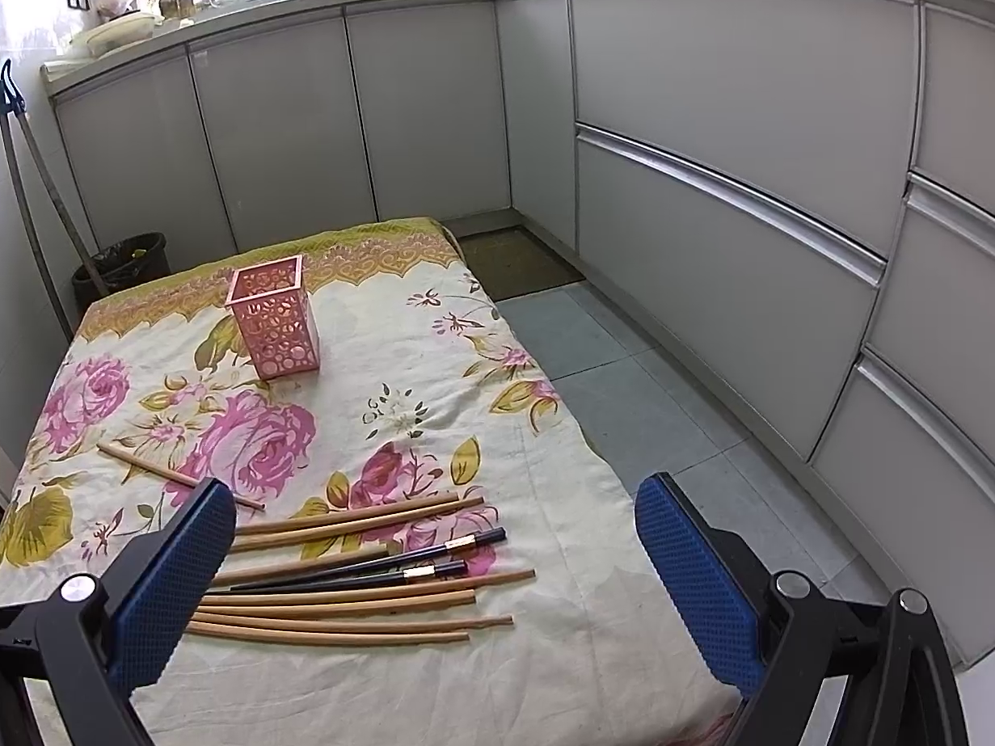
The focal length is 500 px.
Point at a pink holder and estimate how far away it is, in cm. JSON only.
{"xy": [267, 301], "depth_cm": 45.9}
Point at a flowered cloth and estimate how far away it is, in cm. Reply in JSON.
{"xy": [425, 395], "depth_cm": 46.1}
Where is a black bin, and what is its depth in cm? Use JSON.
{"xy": [137, 260], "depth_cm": 94.3}
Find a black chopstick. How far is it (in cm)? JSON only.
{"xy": [487, 537], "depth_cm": 32.2}
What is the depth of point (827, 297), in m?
0.48
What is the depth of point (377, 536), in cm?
33.9
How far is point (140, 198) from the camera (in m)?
1.11
